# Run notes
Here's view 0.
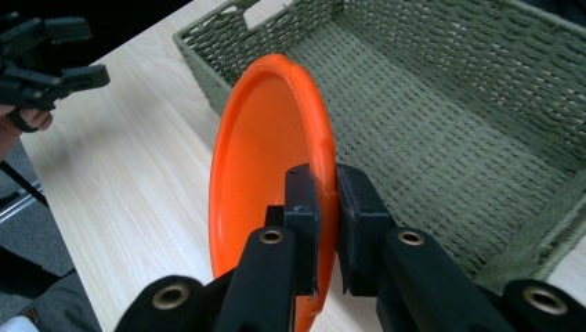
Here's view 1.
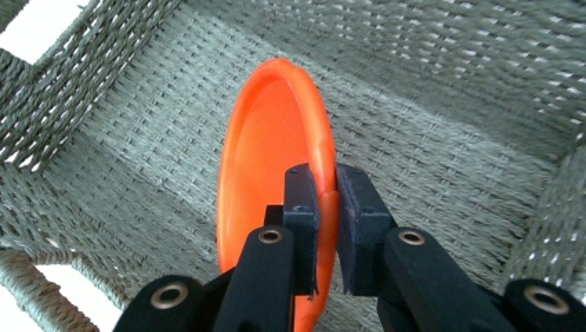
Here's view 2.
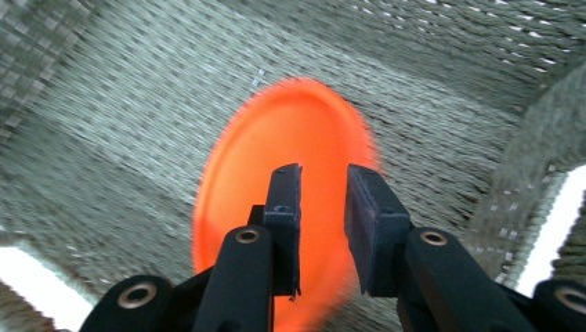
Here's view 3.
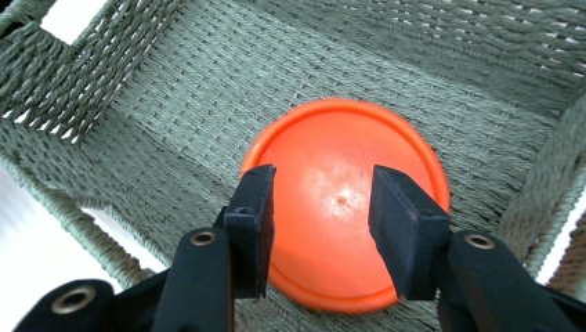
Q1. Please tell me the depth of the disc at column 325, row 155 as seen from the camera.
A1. The distance from the camera to the disc at column 325, row 155 is 0.23 m.

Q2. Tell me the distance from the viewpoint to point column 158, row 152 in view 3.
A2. The camera sees point column 158, row 152 in view 3 at a depth of 0.30 m.

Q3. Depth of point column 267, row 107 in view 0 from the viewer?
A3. From where the picture was taken, point column 267, row 107 in view 0 is about 0.20 m away.

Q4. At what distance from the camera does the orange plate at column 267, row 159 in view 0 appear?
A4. The range from the camera to the orange plate at column 267, row 159 in view 0 is 0.20 m.

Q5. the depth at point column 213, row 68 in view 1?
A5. The distance from the camera to point column 213, row 68 in view 1 is 0.29 m.

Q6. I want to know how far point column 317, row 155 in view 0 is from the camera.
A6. Point column 317, row 155 in view 0 is at a depth of 0.10 m.

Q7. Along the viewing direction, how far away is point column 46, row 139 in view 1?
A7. The distance between the lens and point column 46, row 139 in view 1 is 0.27 m.

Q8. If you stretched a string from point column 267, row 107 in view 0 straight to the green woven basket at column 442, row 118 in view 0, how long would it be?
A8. The actual distance between point column 267, row 107 in view 0 and the green woven basket at column 442, row 118 in view 0 is close to 0.26 m.

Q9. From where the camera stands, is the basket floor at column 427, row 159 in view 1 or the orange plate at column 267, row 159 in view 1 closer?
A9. When the basket floor at column 427, row 159 in view 1 and the orange plate at column 267, row 159 in view 1 are compared by distance to the camera, the closer is the orange plate.

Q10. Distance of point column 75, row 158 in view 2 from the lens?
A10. The image puts point column 75, row 158 in view 2 at a depth of 0.26 m.

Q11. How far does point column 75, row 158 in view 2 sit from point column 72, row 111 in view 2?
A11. From point column 72, row 111 in view 2 to point column 75, row 158 in view 2 it is 0.05 m.

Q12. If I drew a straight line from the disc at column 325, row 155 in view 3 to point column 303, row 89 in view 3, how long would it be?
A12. Straight-line distance, the disc at column 325, row 155 in view 3 to point column 303, row 89 in view 3: 0.08 m.

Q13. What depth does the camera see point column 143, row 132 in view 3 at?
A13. Point column 143, row 132 in view 3 has a depth from the camera of 0.31 m.

